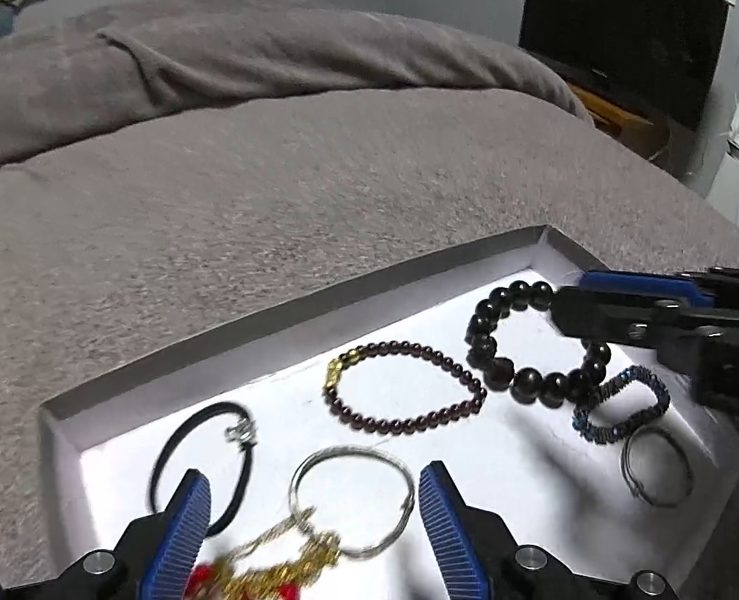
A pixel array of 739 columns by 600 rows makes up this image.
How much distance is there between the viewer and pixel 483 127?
1.641 ft

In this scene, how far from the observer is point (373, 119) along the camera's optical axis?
473mm

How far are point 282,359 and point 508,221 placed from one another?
0.721 ft

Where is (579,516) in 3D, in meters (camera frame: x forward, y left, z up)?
(0.155, -0.093, -0.087)

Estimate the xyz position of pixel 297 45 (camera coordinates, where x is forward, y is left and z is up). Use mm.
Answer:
(516, 84, 350)

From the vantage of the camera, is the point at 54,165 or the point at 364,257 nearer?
the point at 364,257

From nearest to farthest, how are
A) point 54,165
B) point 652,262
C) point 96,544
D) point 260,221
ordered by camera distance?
point 96,544, point 260,221, point 652,262, point 54,165

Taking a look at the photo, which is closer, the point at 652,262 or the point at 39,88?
the point at 652,262

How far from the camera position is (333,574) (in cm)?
13.0

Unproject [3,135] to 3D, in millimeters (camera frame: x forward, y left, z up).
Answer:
(365, 427, 226)

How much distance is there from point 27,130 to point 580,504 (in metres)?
0.621

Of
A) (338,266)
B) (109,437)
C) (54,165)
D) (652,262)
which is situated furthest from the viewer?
(54,165)

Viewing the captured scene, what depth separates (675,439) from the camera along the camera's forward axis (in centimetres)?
18.8

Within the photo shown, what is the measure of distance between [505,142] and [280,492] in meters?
0.455

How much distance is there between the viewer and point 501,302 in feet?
0.772

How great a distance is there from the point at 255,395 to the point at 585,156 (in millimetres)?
505

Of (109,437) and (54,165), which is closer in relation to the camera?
(109,437)

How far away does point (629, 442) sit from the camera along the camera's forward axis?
184 mm

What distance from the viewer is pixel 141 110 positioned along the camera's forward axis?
44.4 cm

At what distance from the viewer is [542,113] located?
0.612 meters

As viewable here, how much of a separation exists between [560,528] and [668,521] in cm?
6.7

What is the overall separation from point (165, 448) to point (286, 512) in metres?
0.057

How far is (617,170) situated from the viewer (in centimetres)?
48.3
